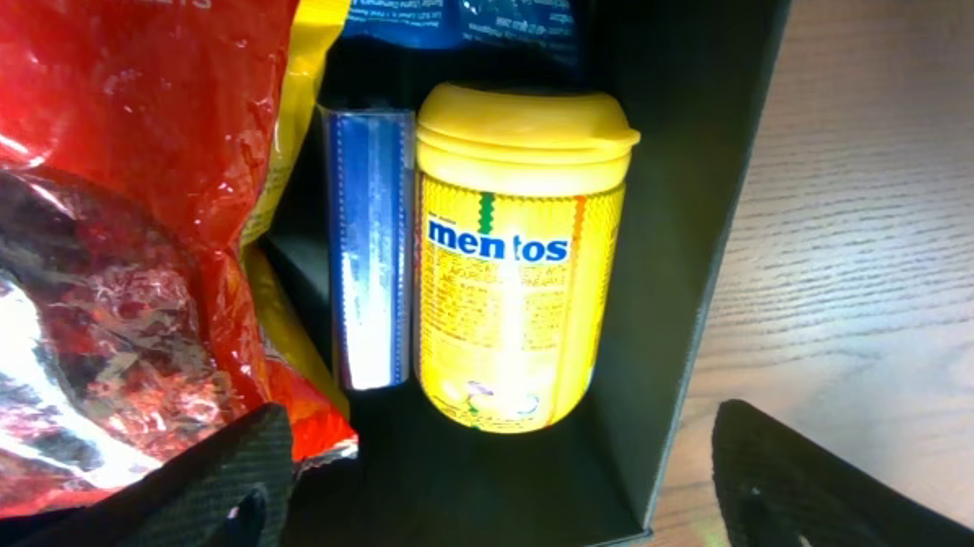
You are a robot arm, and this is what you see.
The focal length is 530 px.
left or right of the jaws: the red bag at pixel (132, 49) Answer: The answer is left.
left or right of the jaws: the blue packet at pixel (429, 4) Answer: The answer is left.
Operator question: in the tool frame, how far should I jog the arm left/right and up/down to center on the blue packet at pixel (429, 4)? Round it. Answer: Go 2 cm to the left and 7 cm up.
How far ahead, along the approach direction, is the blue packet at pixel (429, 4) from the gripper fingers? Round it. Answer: Around 6 cm to go.
